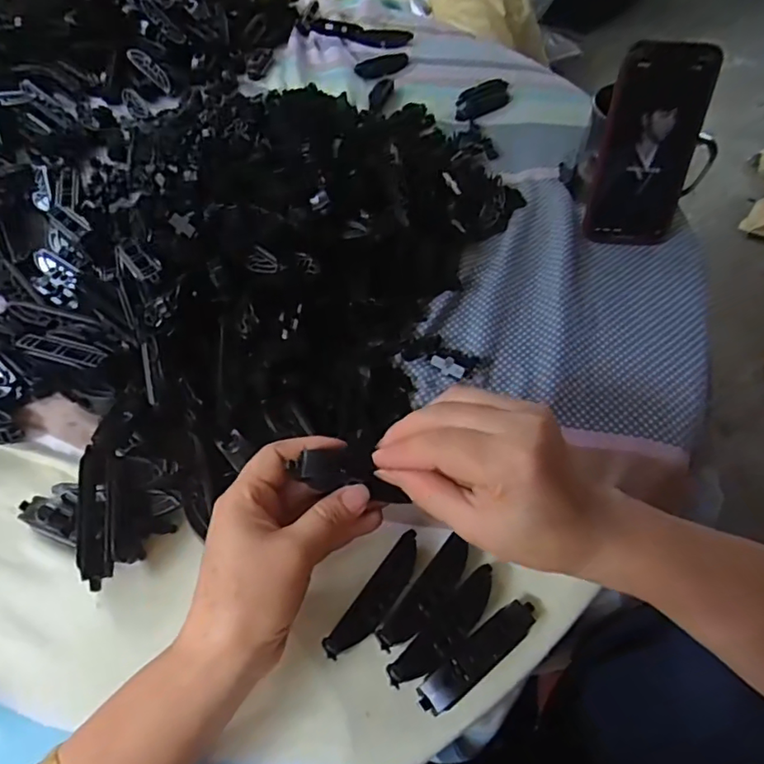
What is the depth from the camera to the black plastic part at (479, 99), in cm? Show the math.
Opposite edges: (455, 111), (508, 88)
Actual size across the view ≈ 6.9 cm
Size in pixels = √((508 - 455)² + (111 - 88)²) = 58 px
Focal length ≈ 560 px
Depth = focal length × actual size / size in pixels = 560 × 6.9 / 58 = 66.6 cm
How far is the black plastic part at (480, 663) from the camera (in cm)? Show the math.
Opposite edges: (422, 708), (531, 604)
Actual size across the view ≈ 8.0 cm
Size in pixels = √((531 - 422)² + (708 - 604)²) = 151 px
Depth = focal length × actual size / size in pixels = 560 × 8.0 / 151 = 29.7 cm
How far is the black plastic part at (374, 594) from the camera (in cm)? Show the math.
Opposite edges: (416, 543), (329, 658)
Actual size across the view ≈ 8.1 cm
Size in pixels = √((416 - 329)² + (658 - 543)²) = 144 px
Depth = focal length × actual size / size in pixels = 560 × 8.1 / 144 = 31.5 cm
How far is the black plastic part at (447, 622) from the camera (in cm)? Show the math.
Opposite edges: (491, 573), (391, 685)
Actual size across the view ≈ 8.2 cm
Size in pixels = √((491 - 391)² + (685 - 573)²) = 150 px
Depth = focal length × actual size / size in pixels = 560 × 8.2 / 150 = 30.6 cm
